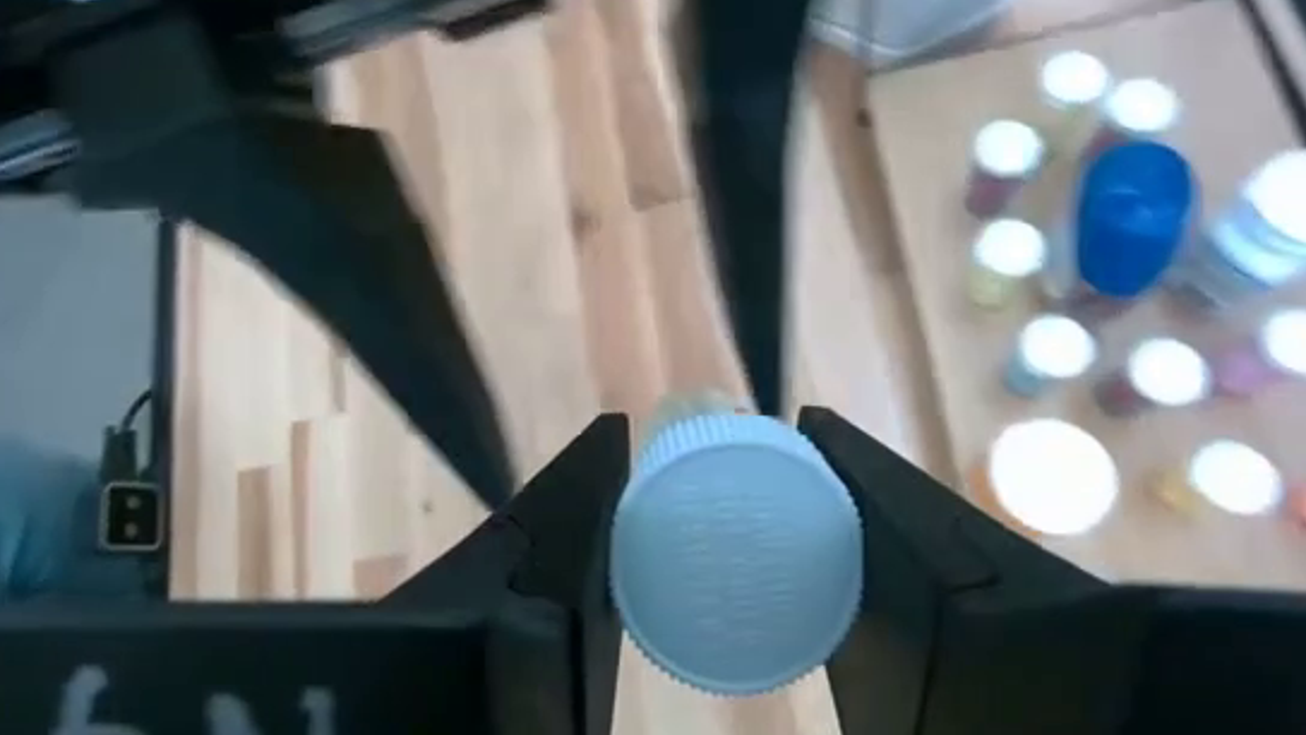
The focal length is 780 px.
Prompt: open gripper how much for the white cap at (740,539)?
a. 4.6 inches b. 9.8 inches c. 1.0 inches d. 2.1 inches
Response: c.

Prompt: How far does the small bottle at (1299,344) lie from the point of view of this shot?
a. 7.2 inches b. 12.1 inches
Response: b.

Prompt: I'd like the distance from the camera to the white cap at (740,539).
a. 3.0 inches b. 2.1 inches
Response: a.

